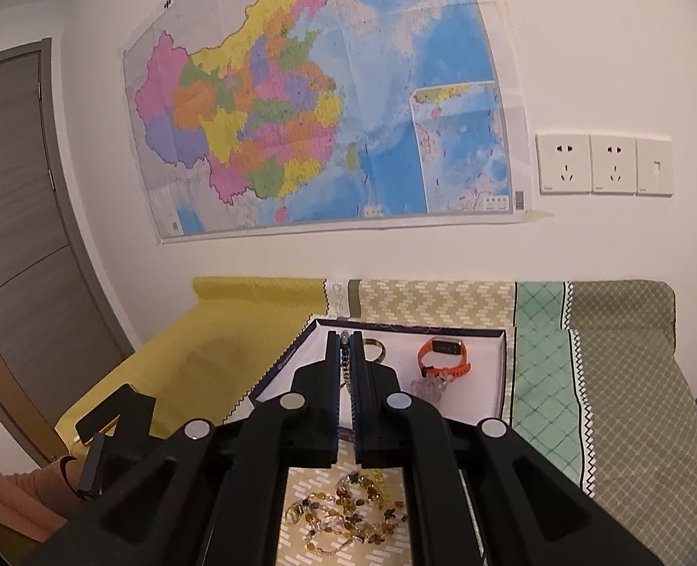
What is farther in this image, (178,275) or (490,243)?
(178,275)

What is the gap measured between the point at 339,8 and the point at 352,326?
514mm

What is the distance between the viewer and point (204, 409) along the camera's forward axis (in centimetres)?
38.7

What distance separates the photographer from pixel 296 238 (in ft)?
1.93

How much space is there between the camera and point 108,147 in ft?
2.43

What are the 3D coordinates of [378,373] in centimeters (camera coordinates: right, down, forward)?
(1.0, 3.0, 9.7)

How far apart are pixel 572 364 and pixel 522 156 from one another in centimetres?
29.1

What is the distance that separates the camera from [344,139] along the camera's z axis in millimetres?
450

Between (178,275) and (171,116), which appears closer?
(171,116)

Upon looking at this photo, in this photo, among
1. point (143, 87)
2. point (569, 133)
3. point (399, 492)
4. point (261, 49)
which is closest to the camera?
point (399, 492)

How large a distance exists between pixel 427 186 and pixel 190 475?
1.502 ft

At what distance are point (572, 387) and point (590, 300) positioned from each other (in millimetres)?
177

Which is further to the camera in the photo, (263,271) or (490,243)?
(263,271)

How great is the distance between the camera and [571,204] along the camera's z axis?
0.35m

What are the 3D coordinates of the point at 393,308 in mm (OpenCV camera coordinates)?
(79, 45, 535)

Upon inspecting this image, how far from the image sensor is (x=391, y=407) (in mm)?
76

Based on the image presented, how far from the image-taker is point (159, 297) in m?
1.00

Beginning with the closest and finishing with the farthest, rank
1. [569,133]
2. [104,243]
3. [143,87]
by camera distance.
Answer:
[569,133]
[143,87]
[104,243]

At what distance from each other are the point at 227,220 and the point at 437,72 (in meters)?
0.53

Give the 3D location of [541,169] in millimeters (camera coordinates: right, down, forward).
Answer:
(275, -155, 348)

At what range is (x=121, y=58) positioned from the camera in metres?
0.53

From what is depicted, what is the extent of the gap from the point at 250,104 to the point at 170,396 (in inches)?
21.01

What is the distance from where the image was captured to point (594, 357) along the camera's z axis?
0.30 metres
